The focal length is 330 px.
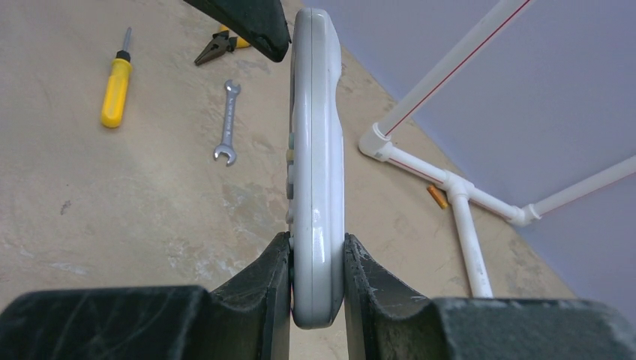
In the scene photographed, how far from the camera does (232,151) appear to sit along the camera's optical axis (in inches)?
14.42

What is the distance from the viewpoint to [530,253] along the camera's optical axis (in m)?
0.624

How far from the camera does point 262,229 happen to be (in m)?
0.339

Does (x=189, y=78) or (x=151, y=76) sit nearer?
(x=151, y=76)

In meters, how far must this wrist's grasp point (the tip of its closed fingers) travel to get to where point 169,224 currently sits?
0.198

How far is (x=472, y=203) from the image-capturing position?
600 mm

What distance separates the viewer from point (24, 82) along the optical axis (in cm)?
28.8

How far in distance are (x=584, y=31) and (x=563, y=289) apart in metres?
0.457

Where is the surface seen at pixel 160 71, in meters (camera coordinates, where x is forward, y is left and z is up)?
(0.378, 0.191, 0.132)

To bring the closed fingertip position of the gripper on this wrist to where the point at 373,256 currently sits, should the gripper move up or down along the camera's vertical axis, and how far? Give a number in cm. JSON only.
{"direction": "down", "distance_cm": 6.3}

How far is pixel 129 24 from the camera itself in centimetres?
39.0

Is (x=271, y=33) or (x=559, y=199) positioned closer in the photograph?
(x=271, y=33)

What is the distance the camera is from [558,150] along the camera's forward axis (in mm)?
568

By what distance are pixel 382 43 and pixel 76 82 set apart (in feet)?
1.734

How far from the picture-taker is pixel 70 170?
0.270 m

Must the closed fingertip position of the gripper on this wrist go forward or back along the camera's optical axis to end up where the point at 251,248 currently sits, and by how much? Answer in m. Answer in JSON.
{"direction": "forward", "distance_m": 0.174}

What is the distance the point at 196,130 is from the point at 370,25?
1.493ft

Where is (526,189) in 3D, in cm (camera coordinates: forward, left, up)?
(62.4, -39.0, -0.9)

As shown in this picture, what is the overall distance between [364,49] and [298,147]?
0.619m

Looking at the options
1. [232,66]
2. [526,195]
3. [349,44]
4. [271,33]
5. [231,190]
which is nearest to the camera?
[271,33]

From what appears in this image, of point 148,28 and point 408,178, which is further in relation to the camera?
point 408,178

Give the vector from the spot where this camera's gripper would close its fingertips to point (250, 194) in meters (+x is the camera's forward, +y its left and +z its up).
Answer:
(0.206, 0.078, 0.015)

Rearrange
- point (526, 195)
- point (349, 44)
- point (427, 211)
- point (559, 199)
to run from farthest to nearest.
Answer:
1. point (349, 44)
2. point (526, 195)
3. point (559, 199)
4. point (427, 211)

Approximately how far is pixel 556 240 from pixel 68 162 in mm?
777

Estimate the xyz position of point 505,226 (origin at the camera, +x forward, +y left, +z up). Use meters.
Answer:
(0.623, -0.349, -0.082)

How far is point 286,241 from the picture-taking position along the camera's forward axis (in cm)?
12.7

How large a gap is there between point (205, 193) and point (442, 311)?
1.056 ft
